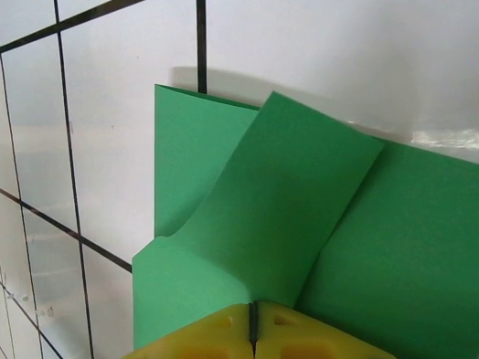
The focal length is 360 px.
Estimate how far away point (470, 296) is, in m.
0.062
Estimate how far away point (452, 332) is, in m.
0.065
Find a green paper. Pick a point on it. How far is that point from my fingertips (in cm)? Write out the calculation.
Where the fingertips would meet: at (254, 324), depth ≈ 9.3 cm
Green paper: at (248, 247), depth ≈ 9.3 cm
Ahead = object depth - fingertip depth = 9.3 - 9.3 = 0.0 cm
Right of the fingertips ≈ -0.2 cm
Down from the fingertips ≈ -2.0 cm
Distance = √(ahead² + right² + down²) = √(0.0² + (-0.2)² + (-2.0)²) = 2.0 cm
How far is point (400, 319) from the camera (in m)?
0.072
